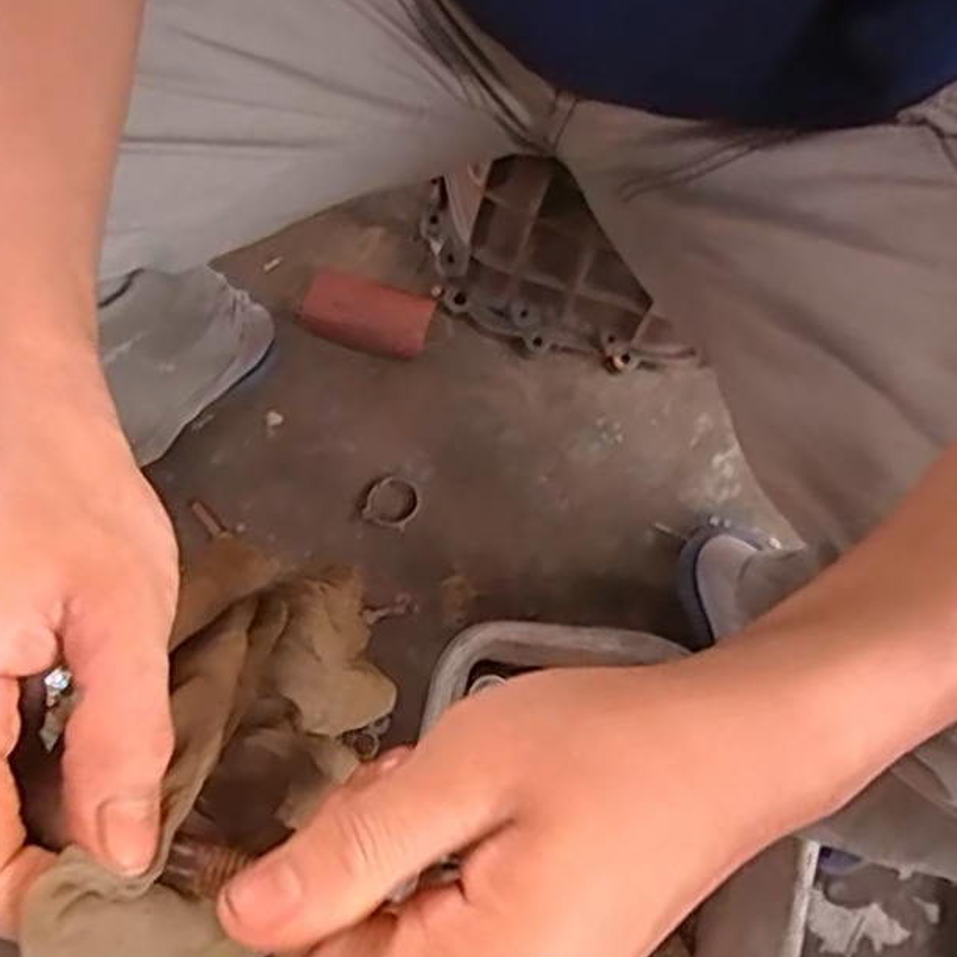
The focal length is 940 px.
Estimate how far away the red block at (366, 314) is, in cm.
79.3
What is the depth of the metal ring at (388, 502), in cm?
77.1
